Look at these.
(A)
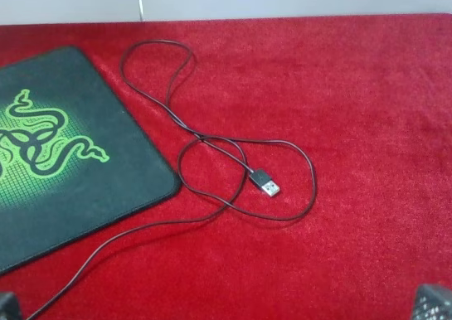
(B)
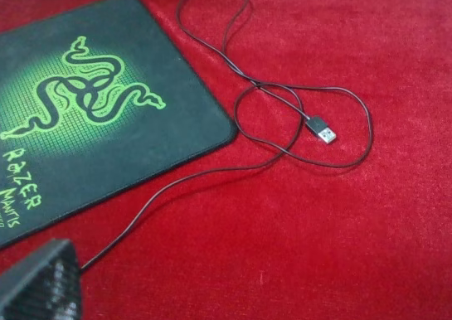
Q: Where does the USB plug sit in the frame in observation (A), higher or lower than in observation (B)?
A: lower
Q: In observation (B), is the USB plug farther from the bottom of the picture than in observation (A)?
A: yes
